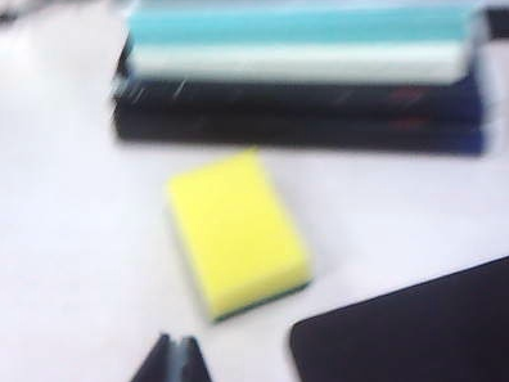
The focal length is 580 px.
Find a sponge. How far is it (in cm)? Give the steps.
Position in the image: (244, 248)
Edge pixels: (212, 163), (264, 300)
Apparent size = sqrt((264 - 212)**2 + (300 - 163)**2) = 147 px
Actual size ~ 10.1 cm
Depth = focal length * actual size / apparent size = 580 * 10.1 / 147 = 39.9 cm
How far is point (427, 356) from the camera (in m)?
0.336
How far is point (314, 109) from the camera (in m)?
0.442
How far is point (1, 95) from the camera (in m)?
0.541
